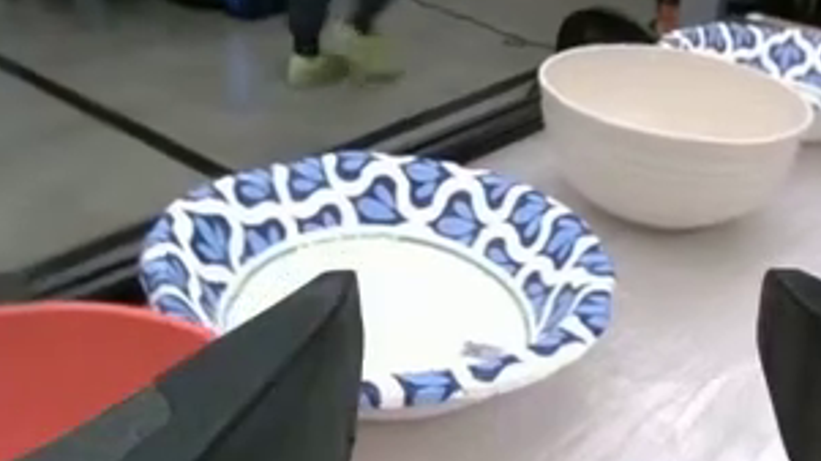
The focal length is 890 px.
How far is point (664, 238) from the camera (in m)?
0.491
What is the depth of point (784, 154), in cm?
44.6
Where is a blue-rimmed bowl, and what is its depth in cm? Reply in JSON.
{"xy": [765, 42], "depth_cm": 72.2}
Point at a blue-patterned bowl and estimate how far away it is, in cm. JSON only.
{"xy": [481, 265], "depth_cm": 41.6}
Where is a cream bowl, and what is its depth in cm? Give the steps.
Position in the image: (675, 162)
Edge pixels: (546, 136), (803, 136)
Size in the image = 803 - 546 = 257 px
Real size ≈ 13.5 cm
Depth = focal length × real size / size in the image = 890 × 13.5 / 257 = 46.8 cm
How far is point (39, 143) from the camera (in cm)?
203.0
